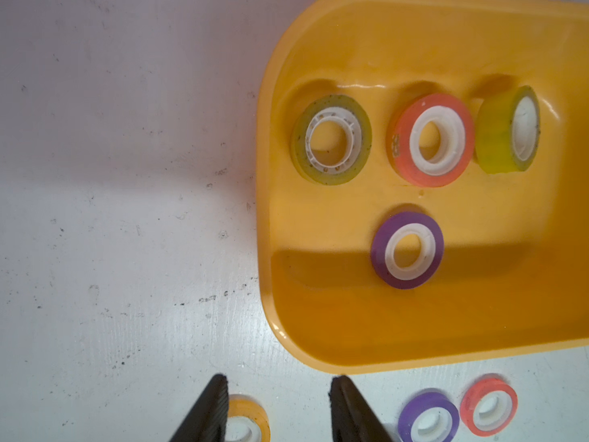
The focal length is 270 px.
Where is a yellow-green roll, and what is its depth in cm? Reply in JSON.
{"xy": [505, 130], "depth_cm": 17.2}
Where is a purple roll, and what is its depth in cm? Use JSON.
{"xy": [407, 251], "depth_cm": 20.1}
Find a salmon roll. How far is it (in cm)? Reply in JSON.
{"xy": [432, 140], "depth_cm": 18.5}
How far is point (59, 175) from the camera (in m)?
0.161
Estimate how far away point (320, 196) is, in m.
0.185
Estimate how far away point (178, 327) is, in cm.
19.0
